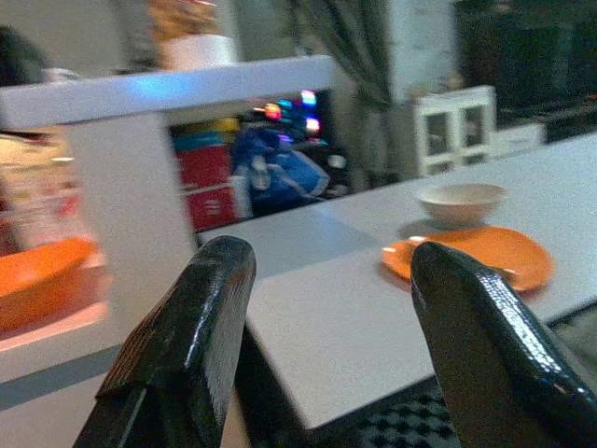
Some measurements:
From the lens, the surface at (27,324) is about 39.8 cm away.
The surface at (535,337) and the surface at (169,18) differ in depth, and the closer of them is the surface at (535,337).
From the viewpoint of this photo, the surface at (164,147) is 37.6 cm away.
From the lens, the surface at (170,43) is about 47.9 cm away.
Measured from the camera, the surface at (256,223) is 91.8 cm away.
